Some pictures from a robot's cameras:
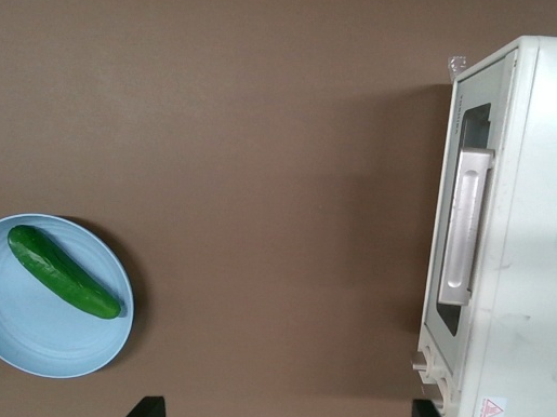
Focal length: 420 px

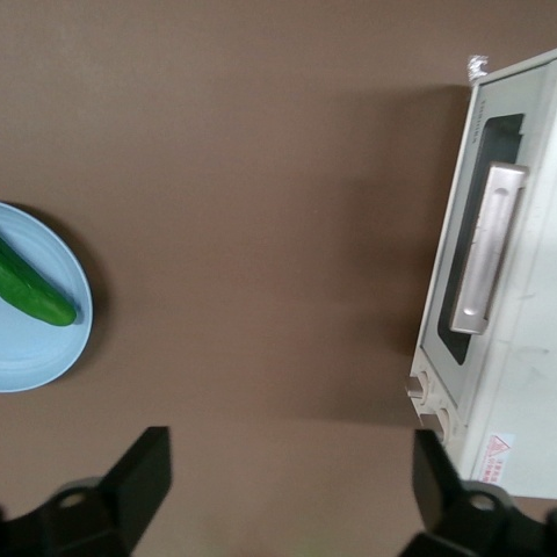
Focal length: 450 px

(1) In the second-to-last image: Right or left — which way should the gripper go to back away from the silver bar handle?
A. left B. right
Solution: A.
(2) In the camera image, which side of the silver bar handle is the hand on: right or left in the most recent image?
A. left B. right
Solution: A.
